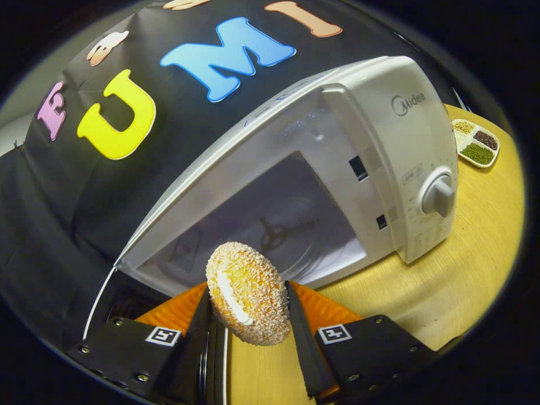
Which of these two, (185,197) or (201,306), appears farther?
(185,197)

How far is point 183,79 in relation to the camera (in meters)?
0.39

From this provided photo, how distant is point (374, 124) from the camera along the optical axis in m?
0.09

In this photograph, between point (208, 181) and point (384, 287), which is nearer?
point (208, 181)

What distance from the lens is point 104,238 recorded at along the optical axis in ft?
1.64

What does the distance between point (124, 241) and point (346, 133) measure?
77.0cm

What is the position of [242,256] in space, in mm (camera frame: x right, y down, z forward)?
(-20, 45, 129)

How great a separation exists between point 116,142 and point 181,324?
0.66 metres

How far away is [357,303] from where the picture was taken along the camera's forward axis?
198mm

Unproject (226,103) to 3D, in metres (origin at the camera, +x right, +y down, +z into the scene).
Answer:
(-0.116, -0.325, 0.450)

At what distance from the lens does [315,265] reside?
24.3cm

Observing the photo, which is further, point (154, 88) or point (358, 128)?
point (154, 88)

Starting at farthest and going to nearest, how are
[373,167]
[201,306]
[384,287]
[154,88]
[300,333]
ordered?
[154,88]
[384,287]
[373,167]
[201,306]
[300,333]

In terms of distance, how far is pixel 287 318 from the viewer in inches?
4.11

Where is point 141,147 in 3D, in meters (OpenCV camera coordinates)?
(-0.406, -0.210, 0.466)

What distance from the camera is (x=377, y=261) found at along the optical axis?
0.752 feet

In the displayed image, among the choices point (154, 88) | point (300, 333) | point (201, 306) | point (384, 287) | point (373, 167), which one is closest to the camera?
point (300, 333)

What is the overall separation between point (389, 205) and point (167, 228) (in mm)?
200

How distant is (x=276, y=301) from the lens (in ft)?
0.36

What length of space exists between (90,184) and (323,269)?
788 mm

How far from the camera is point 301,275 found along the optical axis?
246 mm

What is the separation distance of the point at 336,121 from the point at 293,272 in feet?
0.75

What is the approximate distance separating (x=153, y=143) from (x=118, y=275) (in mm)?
477
